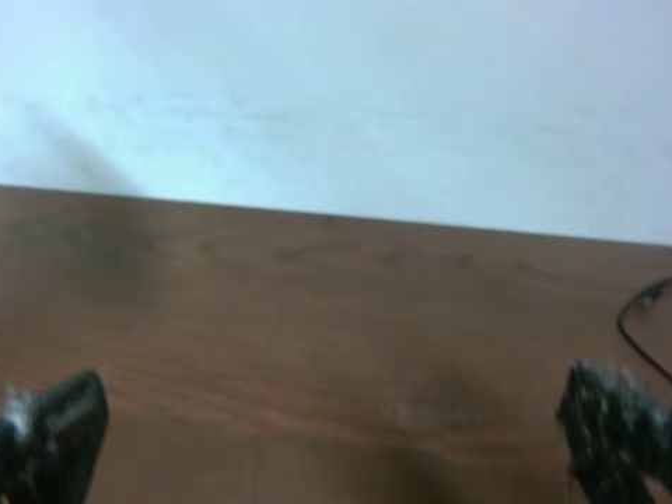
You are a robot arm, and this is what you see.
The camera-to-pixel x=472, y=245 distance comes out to 61.9 centimetres.
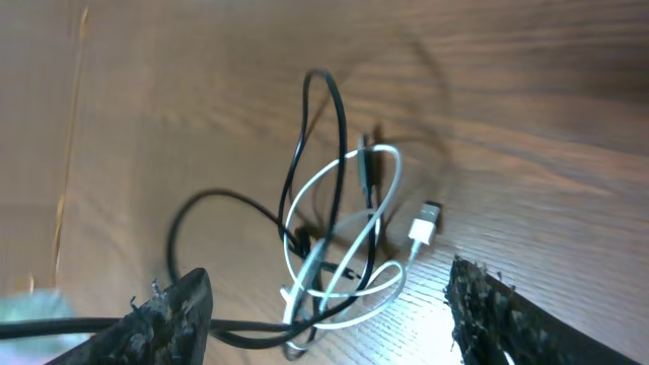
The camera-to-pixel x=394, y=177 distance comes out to 24.5 centimetres.
